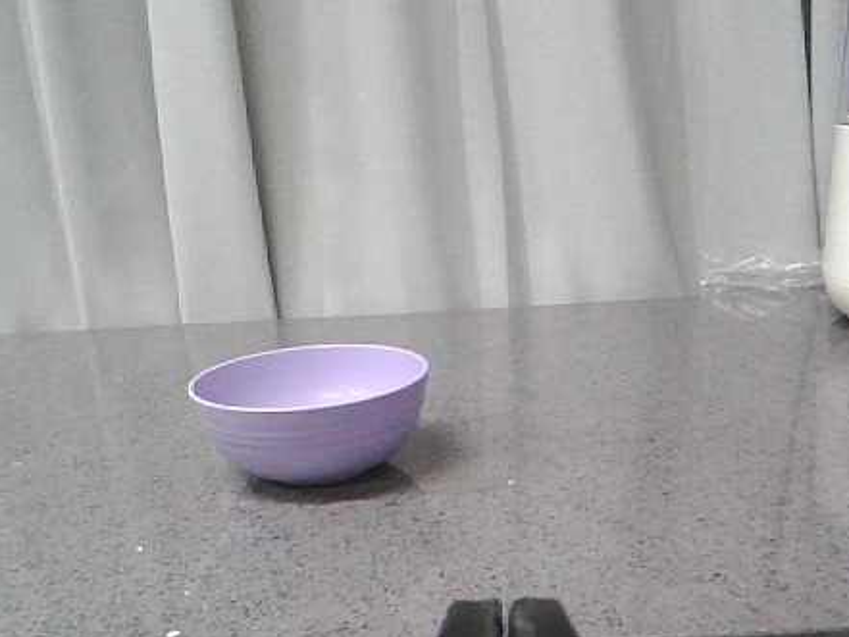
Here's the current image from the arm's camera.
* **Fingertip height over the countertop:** 13.4 centimetres
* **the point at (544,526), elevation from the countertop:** 0.0 centimetres
